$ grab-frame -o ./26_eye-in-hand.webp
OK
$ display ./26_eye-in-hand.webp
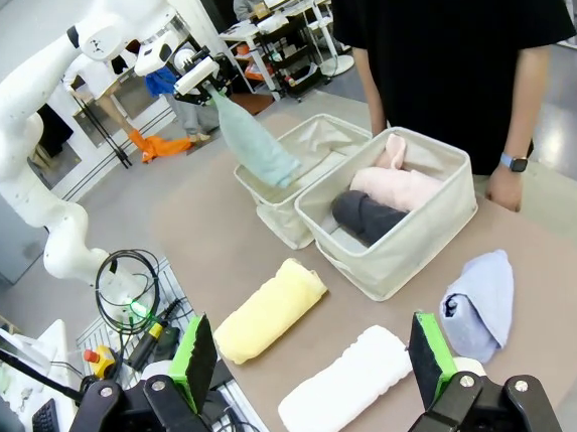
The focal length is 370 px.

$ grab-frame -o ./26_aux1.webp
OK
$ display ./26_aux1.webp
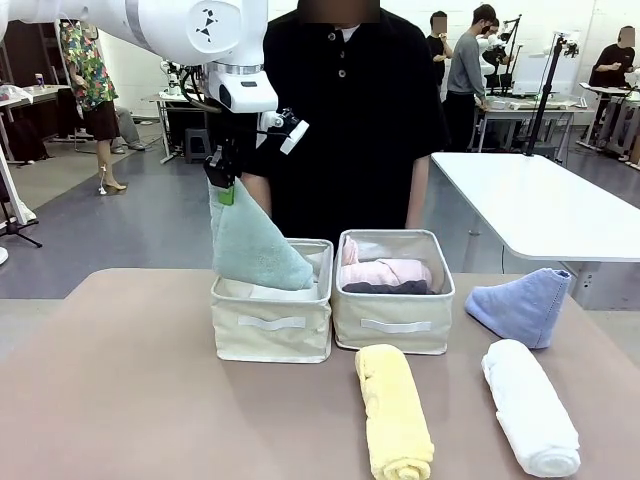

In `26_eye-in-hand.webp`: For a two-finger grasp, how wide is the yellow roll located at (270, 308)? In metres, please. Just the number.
0.09
